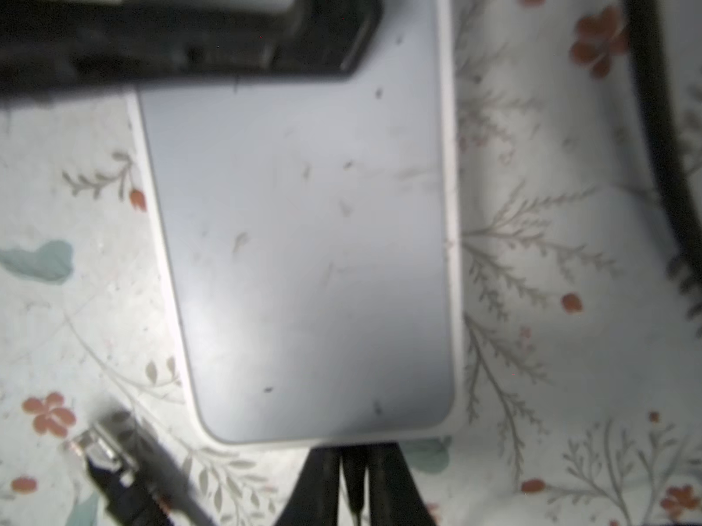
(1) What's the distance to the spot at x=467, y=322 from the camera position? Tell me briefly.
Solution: Roughly 4 inches from the viewpoint.
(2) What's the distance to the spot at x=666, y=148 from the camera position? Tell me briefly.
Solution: Roughly 3 inches from the viewpoint.
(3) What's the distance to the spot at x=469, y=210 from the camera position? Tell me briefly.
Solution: Roughly 3 inches from the viewpoint.
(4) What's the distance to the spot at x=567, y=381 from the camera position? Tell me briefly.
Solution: Roughly 4 inches from the viewpoint.
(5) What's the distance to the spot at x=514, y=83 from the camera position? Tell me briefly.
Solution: Roughly 3 inches from the viewpoint.
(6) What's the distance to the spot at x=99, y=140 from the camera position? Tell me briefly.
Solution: Roughly 3 inches from the viewpoint.
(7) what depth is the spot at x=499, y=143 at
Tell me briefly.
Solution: Roughly 3 inches from the viewpoint.
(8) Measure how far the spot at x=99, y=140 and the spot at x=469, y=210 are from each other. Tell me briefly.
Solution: Roughly 4 inches in a straight line.
